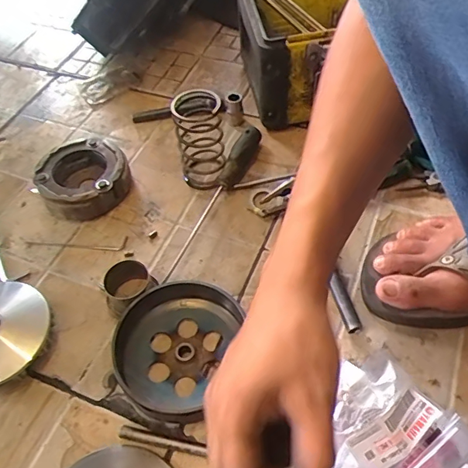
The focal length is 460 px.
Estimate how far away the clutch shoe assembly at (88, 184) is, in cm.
53.4
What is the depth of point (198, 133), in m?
0.494
